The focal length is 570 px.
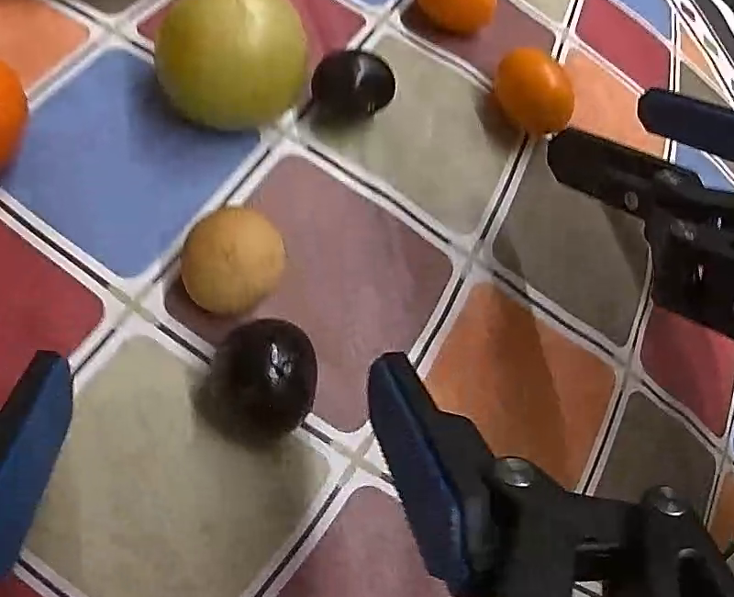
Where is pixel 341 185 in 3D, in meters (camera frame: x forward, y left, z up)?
(0.179, 0.008, 0.036)

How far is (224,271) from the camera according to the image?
0.136 m

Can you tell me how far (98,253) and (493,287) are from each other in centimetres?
12.4

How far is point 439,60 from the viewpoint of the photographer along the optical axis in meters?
0.215

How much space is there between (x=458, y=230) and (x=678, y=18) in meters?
0.288

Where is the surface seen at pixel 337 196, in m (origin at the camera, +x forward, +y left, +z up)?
(0.177, 0.009, 0.032)

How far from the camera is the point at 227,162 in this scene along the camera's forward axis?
0.553 ft

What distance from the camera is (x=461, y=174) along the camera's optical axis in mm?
197

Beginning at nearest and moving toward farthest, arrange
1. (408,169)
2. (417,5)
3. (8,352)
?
1. (8,352)
2. (408,169)
3. (417,5)

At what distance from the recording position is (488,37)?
231 millimetres

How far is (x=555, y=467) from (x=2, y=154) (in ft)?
0.633

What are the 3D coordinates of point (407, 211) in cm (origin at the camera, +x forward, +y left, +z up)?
(18.4, -1.4, 2.8)

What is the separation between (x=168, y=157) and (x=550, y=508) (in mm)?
144

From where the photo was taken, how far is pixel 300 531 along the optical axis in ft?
0.464

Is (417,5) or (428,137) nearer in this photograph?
(428,137)

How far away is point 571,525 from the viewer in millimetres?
74

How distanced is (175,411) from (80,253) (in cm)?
5.2

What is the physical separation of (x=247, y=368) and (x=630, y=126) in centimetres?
21.9

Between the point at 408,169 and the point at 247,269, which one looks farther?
the point at 408,169

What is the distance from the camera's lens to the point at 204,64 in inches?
5.57

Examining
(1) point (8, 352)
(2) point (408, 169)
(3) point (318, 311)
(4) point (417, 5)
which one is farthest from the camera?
(4) point (417, 5)

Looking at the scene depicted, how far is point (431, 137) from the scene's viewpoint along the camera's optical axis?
0.651ft

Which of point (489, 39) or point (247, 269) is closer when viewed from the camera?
point (247, 269)
